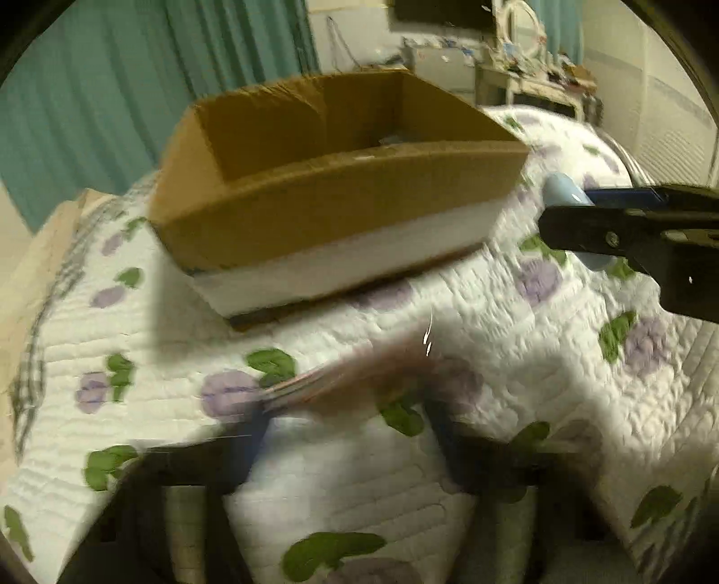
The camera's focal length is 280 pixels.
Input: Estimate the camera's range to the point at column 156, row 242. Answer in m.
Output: 0.233 metres.
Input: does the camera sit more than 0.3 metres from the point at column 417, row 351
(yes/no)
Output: No.
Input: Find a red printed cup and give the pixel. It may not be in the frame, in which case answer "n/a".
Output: n/a
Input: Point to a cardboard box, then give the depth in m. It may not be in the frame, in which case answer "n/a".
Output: column 342, row 212, 0.122 metres
